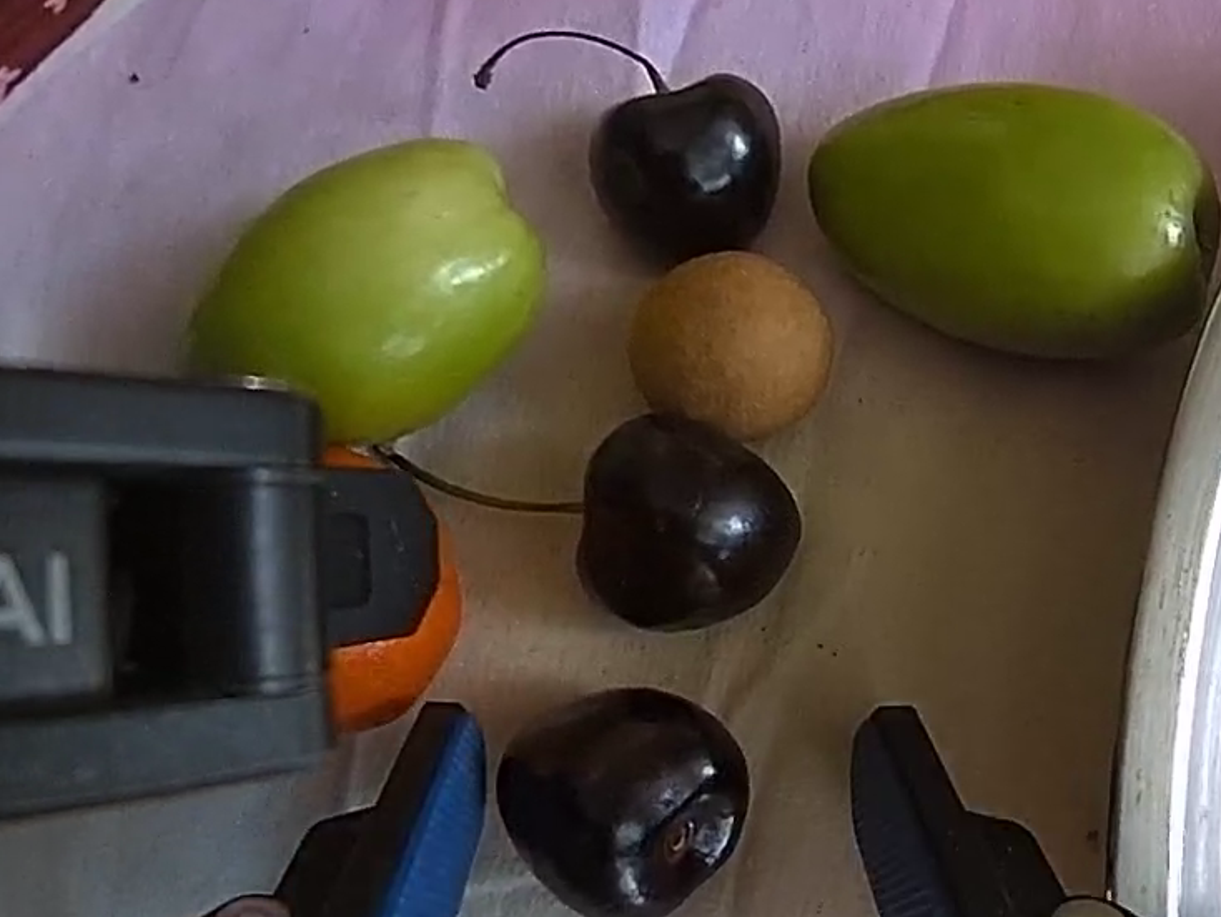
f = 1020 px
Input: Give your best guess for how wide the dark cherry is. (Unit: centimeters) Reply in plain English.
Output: Best guess: 2.9 centimeters.
